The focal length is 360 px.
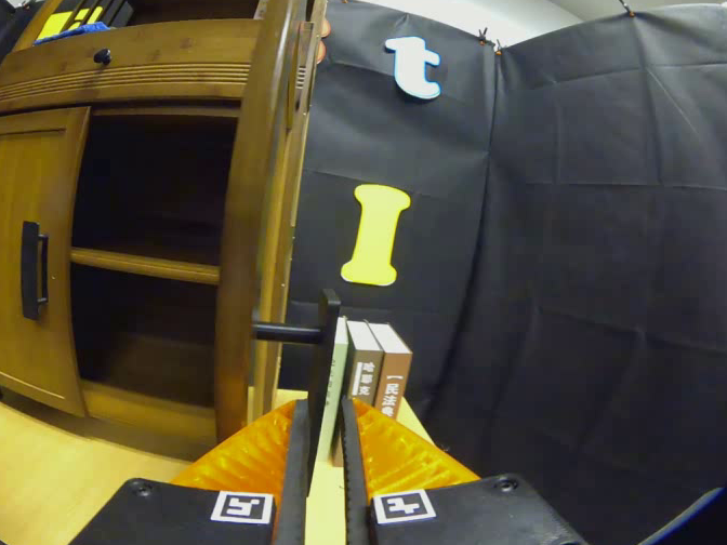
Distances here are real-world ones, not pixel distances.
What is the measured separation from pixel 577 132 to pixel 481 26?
0.753 metres

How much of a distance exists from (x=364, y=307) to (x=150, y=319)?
619mm

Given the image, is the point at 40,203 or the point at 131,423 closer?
the point at 40,203

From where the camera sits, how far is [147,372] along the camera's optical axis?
0.591 m

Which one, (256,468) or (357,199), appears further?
(357,199)

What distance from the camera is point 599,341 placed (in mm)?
677

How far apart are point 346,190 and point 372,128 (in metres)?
0.234

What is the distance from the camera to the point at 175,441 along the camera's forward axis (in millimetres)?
483

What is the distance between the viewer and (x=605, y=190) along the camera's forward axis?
2.250 feet

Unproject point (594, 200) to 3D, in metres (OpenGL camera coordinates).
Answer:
(0.590, 0.186, -0.717)

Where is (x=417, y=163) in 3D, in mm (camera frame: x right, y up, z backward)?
(170, 370, -998)

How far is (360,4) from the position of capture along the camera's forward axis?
0.890m

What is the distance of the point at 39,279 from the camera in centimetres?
31.3

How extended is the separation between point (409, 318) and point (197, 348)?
64.8 centimetres

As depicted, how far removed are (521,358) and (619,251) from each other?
0.426 meters

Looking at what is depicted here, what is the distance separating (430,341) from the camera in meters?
1.134

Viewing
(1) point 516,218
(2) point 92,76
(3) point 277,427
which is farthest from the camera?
(1) point 516,218

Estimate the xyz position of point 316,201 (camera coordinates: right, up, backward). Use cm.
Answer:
(-13.3, 22.9, -96.1)

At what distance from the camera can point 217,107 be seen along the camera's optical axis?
0.348 metres

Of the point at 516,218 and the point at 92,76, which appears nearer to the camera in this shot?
the point at 92,76

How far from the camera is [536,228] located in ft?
2.913

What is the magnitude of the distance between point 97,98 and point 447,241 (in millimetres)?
994

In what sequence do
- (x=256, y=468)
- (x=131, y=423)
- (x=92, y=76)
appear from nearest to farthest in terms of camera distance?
1. (x=256, y=468)
2. (x=92, y=76)
3. (x=131, y=423)
